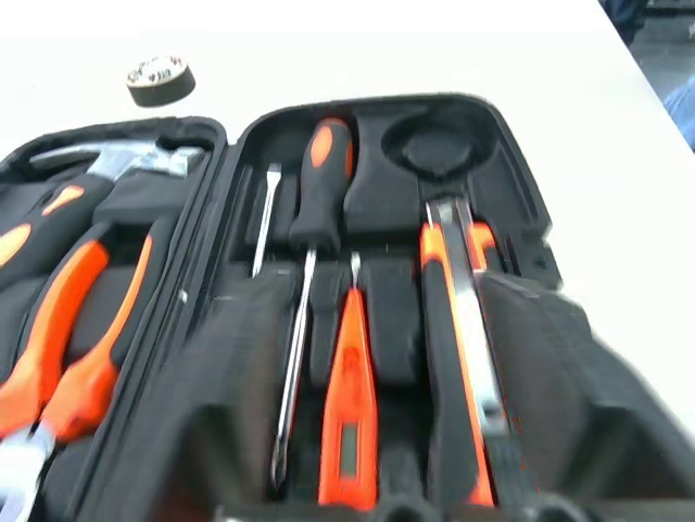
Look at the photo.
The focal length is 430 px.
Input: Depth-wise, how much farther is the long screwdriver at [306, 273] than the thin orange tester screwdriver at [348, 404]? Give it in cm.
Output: 3.9 cm
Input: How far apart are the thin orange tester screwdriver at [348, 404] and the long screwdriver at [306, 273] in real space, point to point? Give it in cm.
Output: 5.9 cm
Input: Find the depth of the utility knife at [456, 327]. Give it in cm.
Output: 14.8 cm
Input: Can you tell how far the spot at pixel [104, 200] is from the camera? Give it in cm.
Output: 22.1 cm
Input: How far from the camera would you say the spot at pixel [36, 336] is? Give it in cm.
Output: 16.6 cm
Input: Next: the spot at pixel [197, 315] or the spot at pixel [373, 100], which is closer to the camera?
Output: The spot at pixel [197, 315]
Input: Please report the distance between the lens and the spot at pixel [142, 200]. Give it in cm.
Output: 21.6 cm
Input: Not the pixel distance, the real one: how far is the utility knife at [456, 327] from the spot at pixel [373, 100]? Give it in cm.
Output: 14.4 cm
